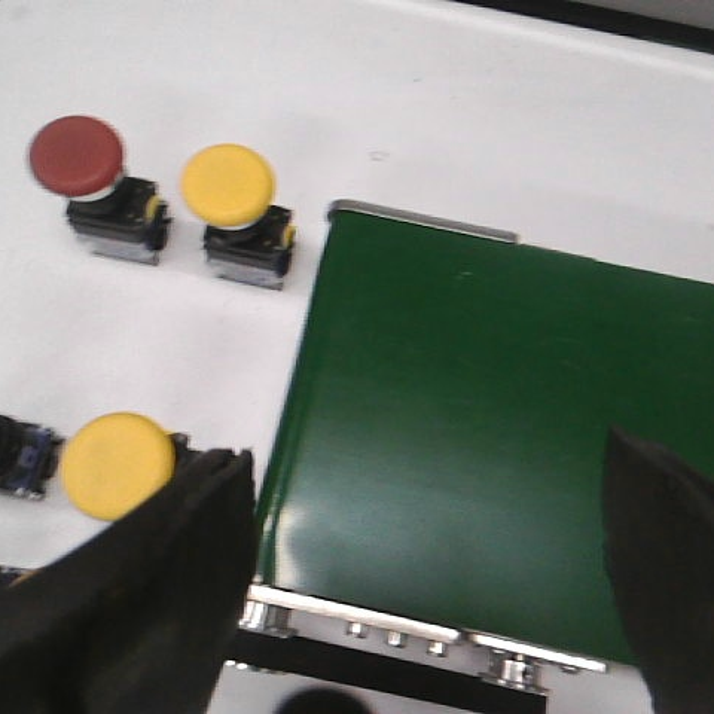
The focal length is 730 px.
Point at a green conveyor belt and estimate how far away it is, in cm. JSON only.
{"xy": [470, 365], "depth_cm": 28.4}
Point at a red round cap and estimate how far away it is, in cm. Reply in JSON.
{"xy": [76, 155], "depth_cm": 30.4}
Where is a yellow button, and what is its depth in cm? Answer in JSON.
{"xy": [119, 457], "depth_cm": 25.9}
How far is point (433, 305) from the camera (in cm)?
29.2
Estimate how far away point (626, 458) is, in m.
0.113
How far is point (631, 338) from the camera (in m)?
0.291
